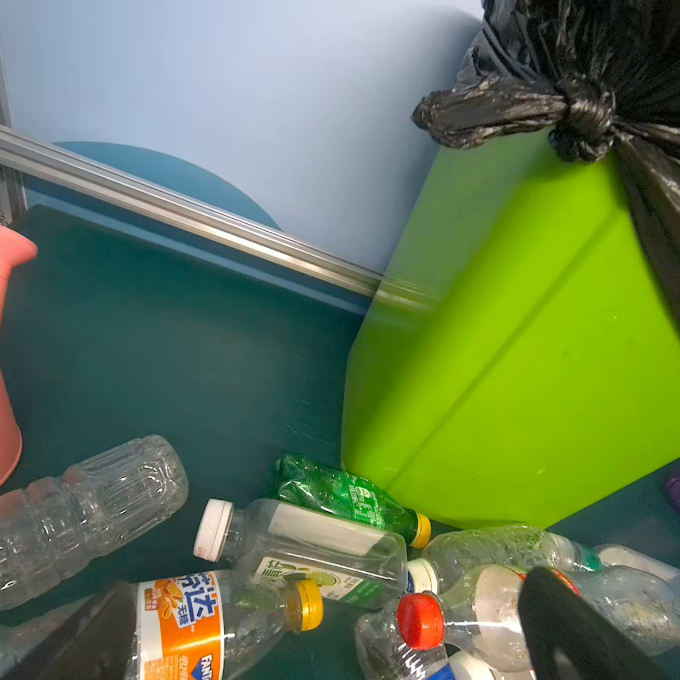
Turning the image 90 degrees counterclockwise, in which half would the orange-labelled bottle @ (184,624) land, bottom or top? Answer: Bottom.
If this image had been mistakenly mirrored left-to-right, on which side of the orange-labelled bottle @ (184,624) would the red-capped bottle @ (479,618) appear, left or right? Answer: Left.
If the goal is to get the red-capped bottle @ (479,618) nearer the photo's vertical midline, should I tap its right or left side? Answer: Right.
